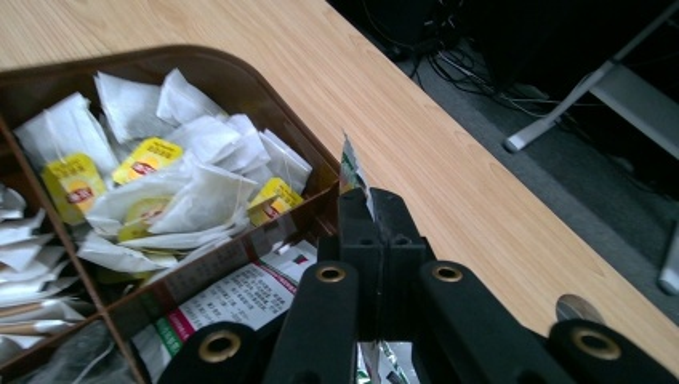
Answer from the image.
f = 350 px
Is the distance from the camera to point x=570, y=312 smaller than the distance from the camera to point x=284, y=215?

No.

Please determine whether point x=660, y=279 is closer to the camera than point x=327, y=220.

No.

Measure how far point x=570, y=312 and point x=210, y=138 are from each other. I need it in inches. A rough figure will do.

12 in.

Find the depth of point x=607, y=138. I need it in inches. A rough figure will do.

69 in.

